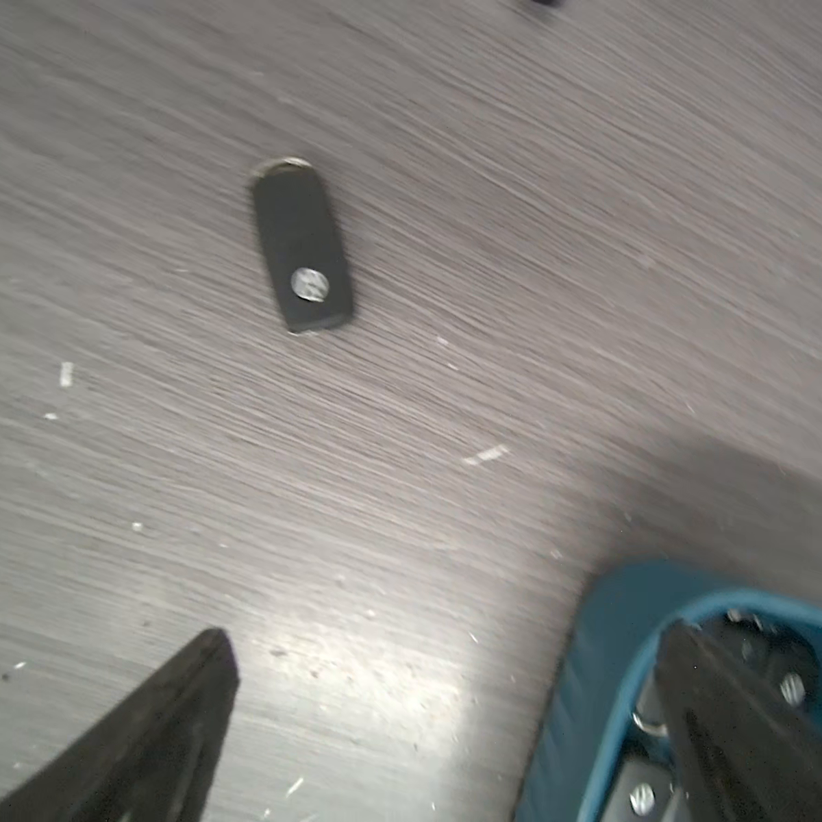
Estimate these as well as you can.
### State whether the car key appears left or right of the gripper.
left

